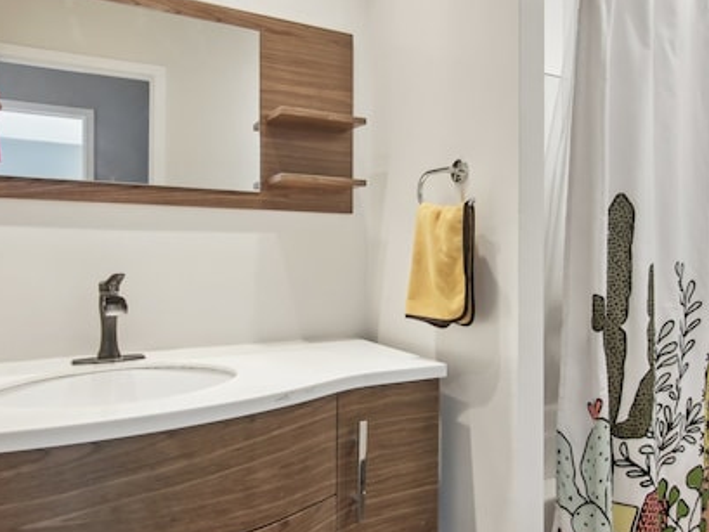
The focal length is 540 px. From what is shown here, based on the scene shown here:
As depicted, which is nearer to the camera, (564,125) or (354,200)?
(564,125)

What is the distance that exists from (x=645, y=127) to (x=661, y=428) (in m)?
0.84

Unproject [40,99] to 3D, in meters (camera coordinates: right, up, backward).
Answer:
(-0.82, 0.44, -1.40)

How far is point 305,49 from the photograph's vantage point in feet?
5.81

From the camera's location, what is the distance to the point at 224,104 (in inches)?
65.0

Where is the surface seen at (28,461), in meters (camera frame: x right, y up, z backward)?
(-0.53, -0.32, -0.89)

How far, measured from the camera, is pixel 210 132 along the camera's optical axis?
163 centimetres

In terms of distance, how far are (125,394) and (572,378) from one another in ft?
3.83

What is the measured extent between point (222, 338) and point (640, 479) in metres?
1.23

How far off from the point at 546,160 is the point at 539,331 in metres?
0.55

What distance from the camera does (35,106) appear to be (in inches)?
55.1

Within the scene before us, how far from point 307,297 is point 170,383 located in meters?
0.54

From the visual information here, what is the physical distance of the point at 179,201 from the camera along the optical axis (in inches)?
62.5

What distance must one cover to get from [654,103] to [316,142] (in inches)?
39.3

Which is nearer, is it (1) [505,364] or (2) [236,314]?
(1) [505,364]

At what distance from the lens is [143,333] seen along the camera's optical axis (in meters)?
1.54

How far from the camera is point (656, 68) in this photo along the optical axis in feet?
4.89

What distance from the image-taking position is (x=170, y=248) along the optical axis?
5.20ft

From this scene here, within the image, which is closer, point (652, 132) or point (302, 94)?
point (652, 132)

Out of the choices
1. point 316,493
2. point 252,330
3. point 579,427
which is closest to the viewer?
point 316,493

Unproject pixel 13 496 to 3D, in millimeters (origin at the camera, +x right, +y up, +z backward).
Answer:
(-551, -371, -880)

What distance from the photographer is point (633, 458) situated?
57.5 inches

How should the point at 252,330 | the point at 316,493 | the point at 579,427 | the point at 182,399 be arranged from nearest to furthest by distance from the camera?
the point at 182,399, the point at 316,493, the point at 579,427, the point at 252,330
